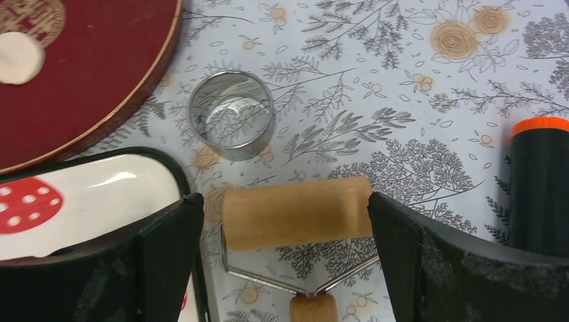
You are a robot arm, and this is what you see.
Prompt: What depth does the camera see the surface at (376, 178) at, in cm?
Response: 21.9 cm.

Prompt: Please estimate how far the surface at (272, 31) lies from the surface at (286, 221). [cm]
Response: 17.5 cm.

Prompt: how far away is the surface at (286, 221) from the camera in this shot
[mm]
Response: 173 mm.

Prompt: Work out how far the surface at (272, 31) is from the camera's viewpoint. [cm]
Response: 25.8 cm.

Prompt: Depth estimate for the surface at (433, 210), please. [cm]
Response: 21.1 cm.

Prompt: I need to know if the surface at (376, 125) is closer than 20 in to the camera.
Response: Yep.

